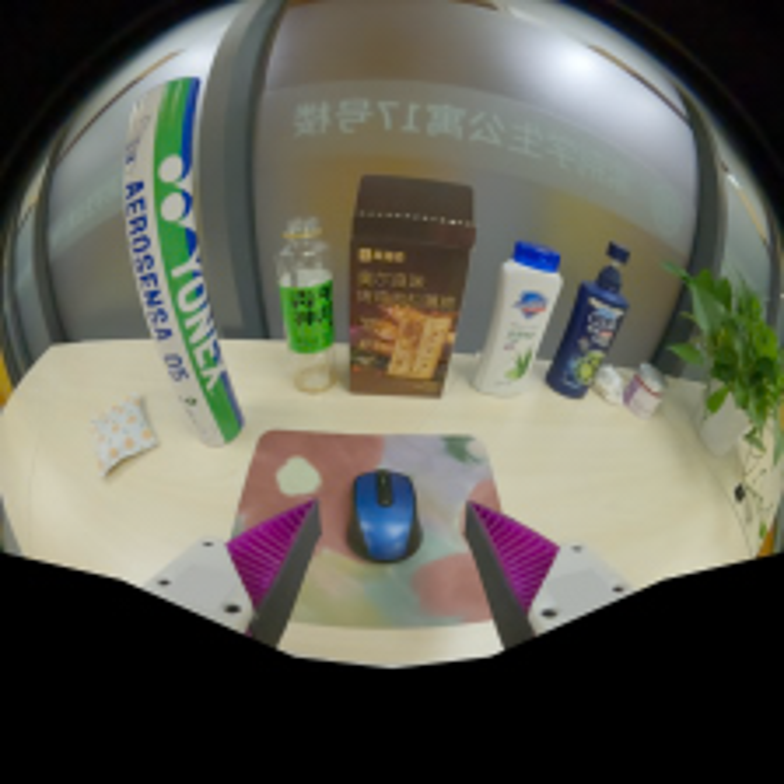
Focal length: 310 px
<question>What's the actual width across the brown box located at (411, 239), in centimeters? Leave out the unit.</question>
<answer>10.9</answer>
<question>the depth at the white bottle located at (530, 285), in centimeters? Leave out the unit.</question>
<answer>29.8</answer>
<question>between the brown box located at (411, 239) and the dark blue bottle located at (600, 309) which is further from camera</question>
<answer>dark blue bottle</answer>
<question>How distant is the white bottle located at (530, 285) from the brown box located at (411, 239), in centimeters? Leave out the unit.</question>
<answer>14.1</answer>
